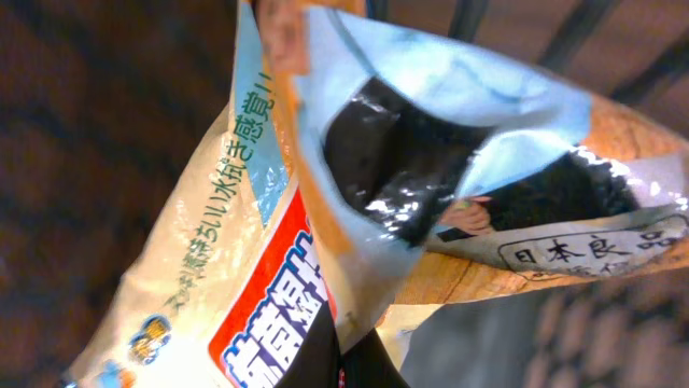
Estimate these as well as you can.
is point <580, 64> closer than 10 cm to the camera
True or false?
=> False.
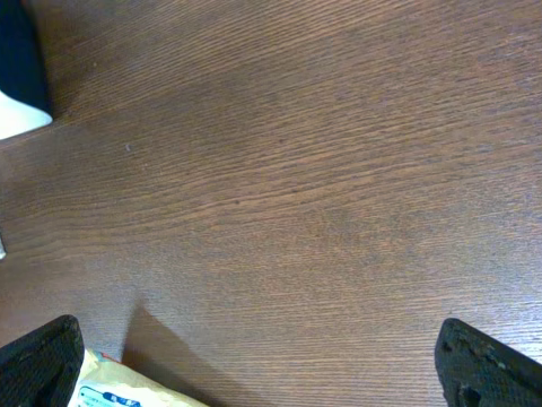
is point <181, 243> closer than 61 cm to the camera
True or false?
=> True.
